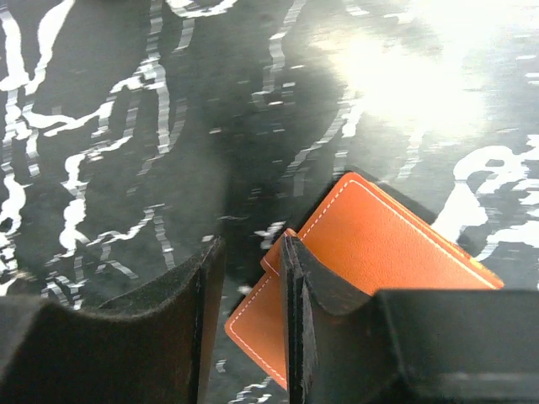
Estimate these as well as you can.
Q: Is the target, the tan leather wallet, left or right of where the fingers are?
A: Right.
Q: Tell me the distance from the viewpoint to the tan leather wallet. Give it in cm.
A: 14.5 centimetres.
